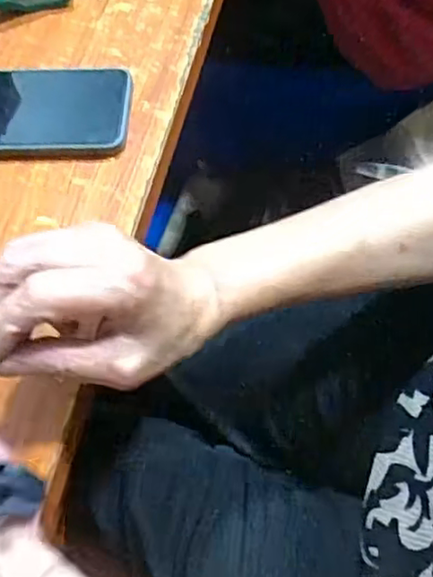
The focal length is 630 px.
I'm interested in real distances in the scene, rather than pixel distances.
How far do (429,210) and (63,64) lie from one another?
305 millimetres

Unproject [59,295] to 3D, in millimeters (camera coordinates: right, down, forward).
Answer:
(-71, 3, 283)

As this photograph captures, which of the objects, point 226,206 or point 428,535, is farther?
point 226,206

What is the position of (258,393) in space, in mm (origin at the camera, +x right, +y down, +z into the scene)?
(32, 80, 496)

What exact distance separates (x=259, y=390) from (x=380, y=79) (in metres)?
0.587

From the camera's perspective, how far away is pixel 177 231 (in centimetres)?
112.2

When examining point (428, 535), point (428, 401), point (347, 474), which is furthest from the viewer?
point (347, 474)

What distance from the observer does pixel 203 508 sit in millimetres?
482

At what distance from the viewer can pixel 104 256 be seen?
0.303 meters

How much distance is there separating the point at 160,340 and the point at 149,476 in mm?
210

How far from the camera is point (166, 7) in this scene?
1.661 ft

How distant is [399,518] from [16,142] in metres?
0.342

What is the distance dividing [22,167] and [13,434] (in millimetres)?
187

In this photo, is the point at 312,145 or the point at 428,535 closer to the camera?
the point at 428,535

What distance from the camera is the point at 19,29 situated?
504mm

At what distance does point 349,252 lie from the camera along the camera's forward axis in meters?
0.375

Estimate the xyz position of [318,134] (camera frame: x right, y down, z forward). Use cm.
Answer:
(16.4, -24.8, 98.8)

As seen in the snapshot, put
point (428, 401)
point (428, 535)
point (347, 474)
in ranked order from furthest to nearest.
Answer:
point (347, 474) > point (428, 401) > point (428, 535)

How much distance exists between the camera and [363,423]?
48.1cm

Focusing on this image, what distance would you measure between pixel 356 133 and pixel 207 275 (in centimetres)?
71.8

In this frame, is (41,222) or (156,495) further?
(156,495)

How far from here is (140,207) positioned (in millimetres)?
421

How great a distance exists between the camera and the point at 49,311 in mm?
281
